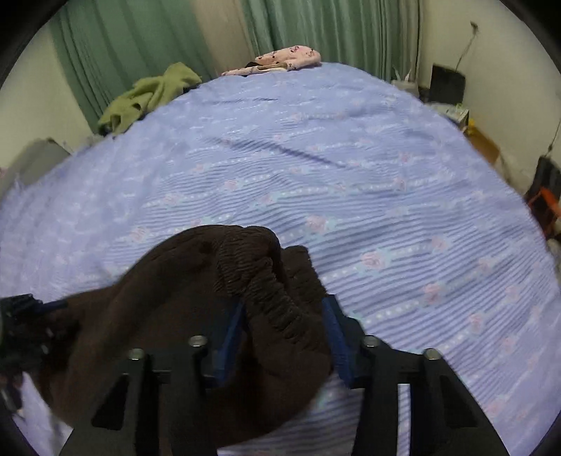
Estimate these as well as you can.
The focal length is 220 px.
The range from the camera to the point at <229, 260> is 12.5 centimeters.
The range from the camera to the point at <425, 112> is 37.3 centimeters.
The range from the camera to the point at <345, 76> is 58.2 centimeters.
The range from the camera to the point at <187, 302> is 14.5 centimeters.
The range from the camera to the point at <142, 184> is 29.9 centimeters.
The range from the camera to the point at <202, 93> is 61.1 centimeters.
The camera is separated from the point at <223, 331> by 7.9 centimeters.
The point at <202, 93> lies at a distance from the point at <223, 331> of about 82.4 centimeters.
